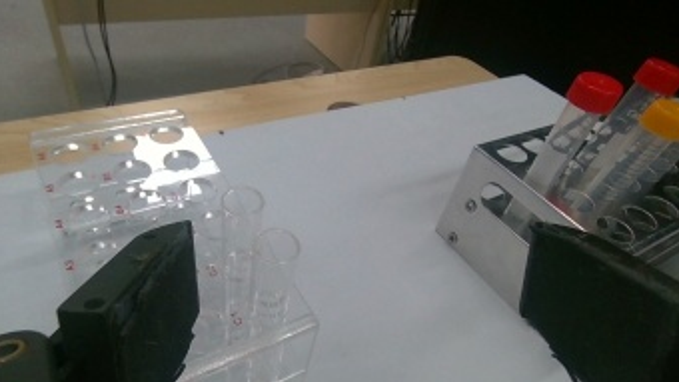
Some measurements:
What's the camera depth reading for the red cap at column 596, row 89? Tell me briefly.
Somewhere near 0.199 m.
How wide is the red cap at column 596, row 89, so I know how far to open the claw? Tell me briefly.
That'd be about 0.021 m.
